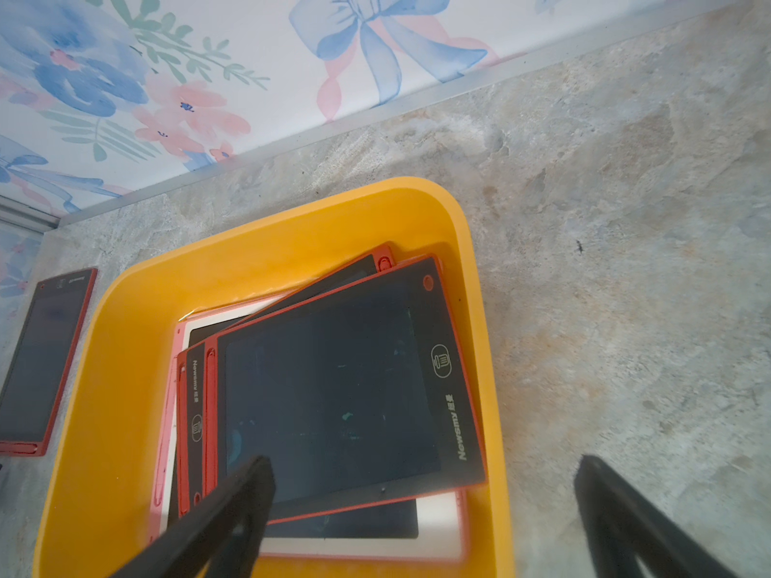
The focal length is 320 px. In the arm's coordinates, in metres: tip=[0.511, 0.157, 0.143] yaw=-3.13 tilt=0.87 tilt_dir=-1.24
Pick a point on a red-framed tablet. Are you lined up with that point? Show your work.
Red-framed tablet: pixel (353, 358)
Spot straight below the gripper: (502, 443)
Error right in the picture ≈ -0.097 m
Error up in the picture ≈ 0.050 m
Picture right, in the arm's axes = (cos(yaw), sin(yaw)) = (cos(-3.13), sin(-3.13)) = (-1.000, -0.012)
Picture up, in the arm's axes = (-sin(yaw), cos(yaw)) = (0.012, -1.000)
Move = error right × picture right + error up × picture up = -0.097 × (-1.000, -0.012) + 0.050 × (0.012, -1.000) = (0.098, -0.049) m
Goal = tip + move = (0.511, 0.157) + (0.098, -0.049) = (0.609, 0.108) m
Length of the move = √(0.098² + (-0.049)²) = 0.110 m
Lined up (within 0.02 m)? 0.110 ≥ 0.02, so no
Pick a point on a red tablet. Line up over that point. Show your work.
Red tablet: pixel (376, 261)
Spot straight below the gripper: (502, 443)
Error right in the picture ≈ -0.084 m
Error up in the picture ≈ 0.117 m
Picture right, in the arm's axes = (cos(yaw), sin(yaw)) = (cos(-3.13), sin(-3.13)) = (-1.000, -0.012)
Picture up, in the arm's axes = (-sin(yaw), cos(yaw)) = (0.012, -1.000)
Move = error right × picture right + error up × picture up = -0.084 × (-1.000, -0.012) + 0.117 × (0.012, -1.000) = (0.085, -0.116) m
Goal = tip + move = (0.511, 0.157) + (0.085, -0.116) = (0.596, 0.041) m
Length of the move = √(0.085² + (-0.116)²) = 0.144 m
Lined up before moving (within 0.02 m)? 0.144 ≥ 0.02, so no
